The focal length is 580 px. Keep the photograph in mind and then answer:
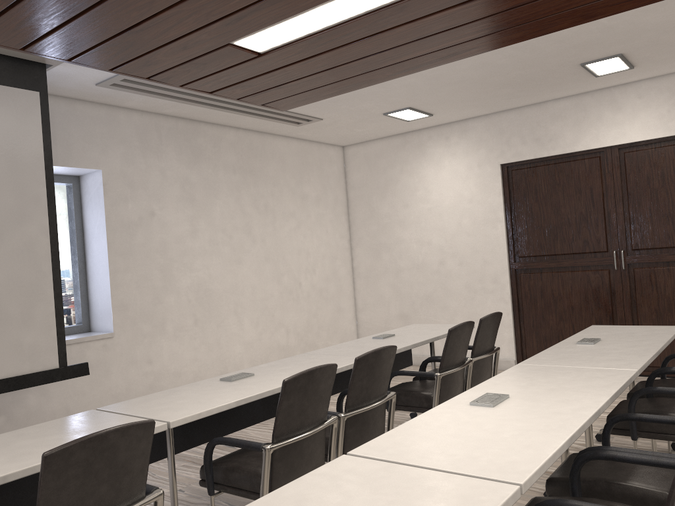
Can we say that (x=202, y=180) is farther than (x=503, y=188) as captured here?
No

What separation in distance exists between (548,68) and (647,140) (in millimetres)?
1443

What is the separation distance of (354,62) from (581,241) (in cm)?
399

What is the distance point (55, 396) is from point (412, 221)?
4.44m

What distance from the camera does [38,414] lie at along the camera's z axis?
454 cm

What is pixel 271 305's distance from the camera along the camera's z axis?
6651 millimetres

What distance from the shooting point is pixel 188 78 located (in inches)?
127

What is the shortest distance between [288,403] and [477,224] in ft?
15.7

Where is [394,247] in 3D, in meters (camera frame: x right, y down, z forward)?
(0.73, -0.08, 7.51)

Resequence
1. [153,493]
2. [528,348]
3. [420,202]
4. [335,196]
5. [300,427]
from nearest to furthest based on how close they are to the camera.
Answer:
[153,493]
[300,427]
[528,348]
[420,202]
[335,196]

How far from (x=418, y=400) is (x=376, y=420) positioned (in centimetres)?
77

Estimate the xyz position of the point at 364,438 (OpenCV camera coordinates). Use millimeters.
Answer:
(142, 963, 3037)

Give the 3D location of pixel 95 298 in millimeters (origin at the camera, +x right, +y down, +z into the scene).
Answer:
(-2172, 403, 5241)

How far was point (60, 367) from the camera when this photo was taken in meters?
4.05

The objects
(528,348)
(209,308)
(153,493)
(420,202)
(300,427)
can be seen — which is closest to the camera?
(153,493)

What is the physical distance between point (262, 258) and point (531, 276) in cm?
301

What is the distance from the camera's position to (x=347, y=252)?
787 centimetres

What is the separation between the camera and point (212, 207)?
606 centimetres

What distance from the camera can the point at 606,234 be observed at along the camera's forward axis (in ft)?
19.8

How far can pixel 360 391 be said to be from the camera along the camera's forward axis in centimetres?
295

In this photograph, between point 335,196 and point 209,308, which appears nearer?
point 209,308

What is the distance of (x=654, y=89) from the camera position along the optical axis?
5653 mm

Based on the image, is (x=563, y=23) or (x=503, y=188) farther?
(x=503, y=188)
